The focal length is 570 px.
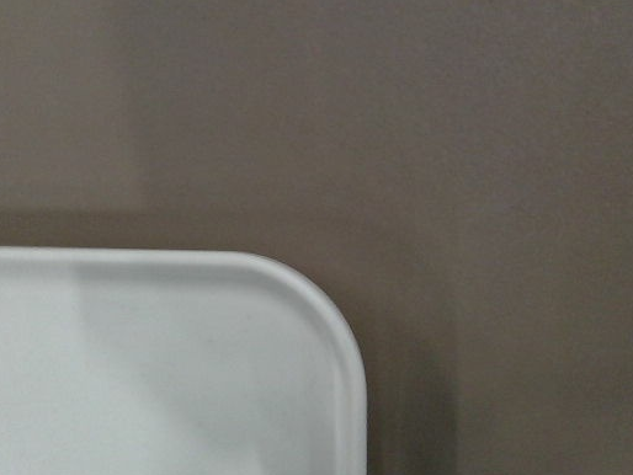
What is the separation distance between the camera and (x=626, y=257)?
0.427 feet

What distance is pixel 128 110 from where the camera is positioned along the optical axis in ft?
0.484

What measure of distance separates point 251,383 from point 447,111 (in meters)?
0.086

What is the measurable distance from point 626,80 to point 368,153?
5.7 cm

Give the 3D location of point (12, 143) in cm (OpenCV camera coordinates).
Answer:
(-8.5, -2.6, 15.8)

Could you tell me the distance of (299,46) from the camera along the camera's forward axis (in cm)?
13.4

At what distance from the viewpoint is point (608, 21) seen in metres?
0.121

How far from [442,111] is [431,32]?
0.018 m

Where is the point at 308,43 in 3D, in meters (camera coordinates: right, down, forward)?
(-0.002, -0.045, 0.134)

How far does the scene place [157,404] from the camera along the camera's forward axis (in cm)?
15.6

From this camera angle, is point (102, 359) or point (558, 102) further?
point (102, 359)

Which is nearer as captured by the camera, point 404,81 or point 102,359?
point 404,81

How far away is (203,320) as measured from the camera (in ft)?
0.500

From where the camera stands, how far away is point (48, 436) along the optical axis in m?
0.160

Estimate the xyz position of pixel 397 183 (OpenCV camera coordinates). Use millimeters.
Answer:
(19, -13, 136)

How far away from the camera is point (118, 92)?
147 millimetres

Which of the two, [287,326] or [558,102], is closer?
[558,102]

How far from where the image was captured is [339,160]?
13.8cm

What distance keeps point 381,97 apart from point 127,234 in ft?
0.255

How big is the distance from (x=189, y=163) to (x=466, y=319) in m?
0.080
